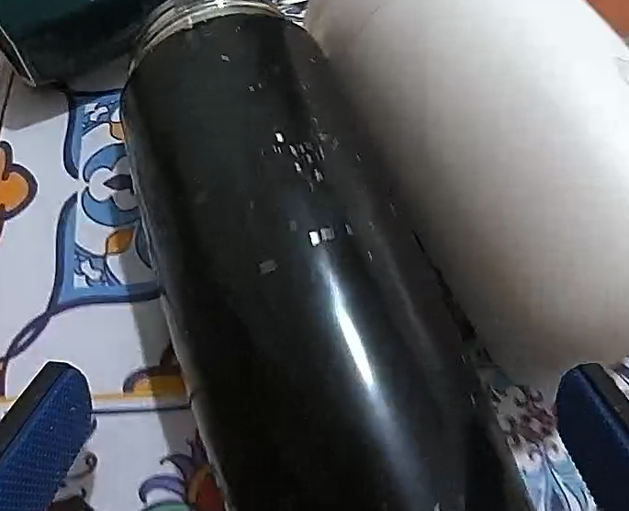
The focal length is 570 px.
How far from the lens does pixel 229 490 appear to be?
10.8cm

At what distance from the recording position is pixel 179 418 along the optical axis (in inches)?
6.00

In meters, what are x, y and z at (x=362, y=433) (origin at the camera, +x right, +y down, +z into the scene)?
(0.008, 0.031, 0.097)

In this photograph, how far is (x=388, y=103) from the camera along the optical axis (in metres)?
0.15

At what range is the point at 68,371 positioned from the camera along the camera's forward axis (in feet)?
0.35

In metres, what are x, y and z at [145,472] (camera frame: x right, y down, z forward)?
(-0.046, 0.060, 0.144)

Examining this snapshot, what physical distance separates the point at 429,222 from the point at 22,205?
5.14 inches

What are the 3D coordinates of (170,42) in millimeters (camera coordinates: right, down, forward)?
(-37, -53, 134)

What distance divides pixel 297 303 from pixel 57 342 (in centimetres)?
8.9

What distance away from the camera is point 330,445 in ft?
0.32

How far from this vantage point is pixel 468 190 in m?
0.13

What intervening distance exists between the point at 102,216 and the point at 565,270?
0.451 feet

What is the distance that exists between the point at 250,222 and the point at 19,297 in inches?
3.66

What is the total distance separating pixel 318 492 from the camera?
95 mm

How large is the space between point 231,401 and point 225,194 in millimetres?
42

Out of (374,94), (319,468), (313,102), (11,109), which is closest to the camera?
(319,468)

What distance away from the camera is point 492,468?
0.329 feet

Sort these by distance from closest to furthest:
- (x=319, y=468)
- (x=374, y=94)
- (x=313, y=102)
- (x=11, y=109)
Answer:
1. (x=319, y=468)
2. (x=313, y=102)
3. (x=374, y=94)
4. (x=11, y=109)

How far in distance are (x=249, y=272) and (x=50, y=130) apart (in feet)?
0.41

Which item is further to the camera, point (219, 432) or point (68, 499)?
point (68, 499)

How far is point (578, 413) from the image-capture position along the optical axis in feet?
0.34

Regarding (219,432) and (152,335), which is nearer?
(219,432)
